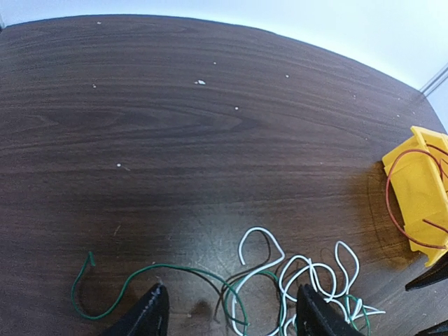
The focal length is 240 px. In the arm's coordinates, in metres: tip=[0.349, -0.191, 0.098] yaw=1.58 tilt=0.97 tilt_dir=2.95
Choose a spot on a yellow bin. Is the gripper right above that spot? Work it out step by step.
Yellow bin: pixel (417, 183)
Where the gripper would land: (200, 296)
Error right in the picture ≈ 0.264 m
Error up in the picture ≈ 0.112 m
Picture right, in the arm's axes = (cos(yaw), sin(yaw)) = (cos(1.58), sin(1.58)) = (-0.009, 1.000)
Picture up, in the arm's axes = (-sin(yaw), cos(yaw)) = (-1.000, -0.009)
Move = error right × picture right + error up × picture up = 0.264 × (-0.009, 1.000) + 0.112 × (-1.000, -0.009) = (-0.114, 0.263) m
New position = tip + move = (0.349, -0.191) + (-0.114, 0.263) = (0.235, 0.072) m
Distance to move = √((-0.114)² + 0.263²) = 0.287 m
Lined up (within 0.02 m)? 0.287 ≥ 0.02, so no
